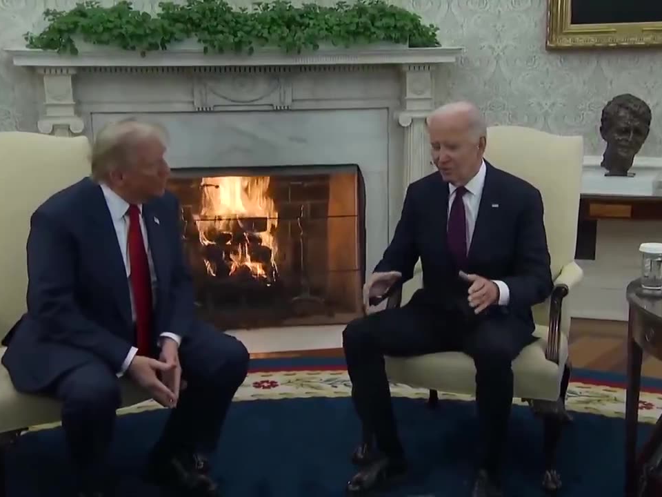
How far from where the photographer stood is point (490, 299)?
225 cm

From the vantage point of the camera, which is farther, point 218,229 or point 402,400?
point 218,229

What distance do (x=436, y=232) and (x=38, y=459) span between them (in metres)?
1.47

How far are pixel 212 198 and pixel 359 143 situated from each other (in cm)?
79

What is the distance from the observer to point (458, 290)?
2.46m

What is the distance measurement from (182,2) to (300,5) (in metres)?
0.58

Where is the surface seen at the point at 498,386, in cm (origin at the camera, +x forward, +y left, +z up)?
(223, -46, -38)

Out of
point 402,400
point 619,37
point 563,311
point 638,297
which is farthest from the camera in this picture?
point 619,37

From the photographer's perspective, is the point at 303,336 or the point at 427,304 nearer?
the point at 427,304

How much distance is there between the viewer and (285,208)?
164 inches

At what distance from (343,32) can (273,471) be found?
6.75ft

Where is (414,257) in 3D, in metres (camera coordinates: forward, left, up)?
(2.62, -0.27, -0.03)

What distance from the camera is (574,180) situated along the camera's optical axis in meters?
2.69

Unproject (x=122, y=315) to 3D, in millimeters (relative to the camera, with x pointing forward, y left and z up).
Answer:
(2226, 566, -183)

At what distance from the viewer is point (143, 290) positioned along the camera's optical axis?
229cm

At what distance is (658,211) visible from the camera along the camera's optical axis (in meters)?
3.67

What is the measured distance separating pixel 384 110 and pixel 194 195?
1043 mm

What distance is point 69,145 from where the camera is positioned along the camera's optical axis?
8.60ft

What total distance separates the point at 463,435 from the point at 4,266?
5.15 ft

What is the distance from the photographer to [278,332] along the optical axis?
4.01m

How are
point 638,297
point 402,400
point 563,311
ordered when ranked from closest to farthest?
point 638,297 → point 563,311 → point 402,400

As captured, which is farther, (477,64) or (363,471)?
(477,64)

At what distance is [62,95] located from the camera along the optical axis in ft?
12.2
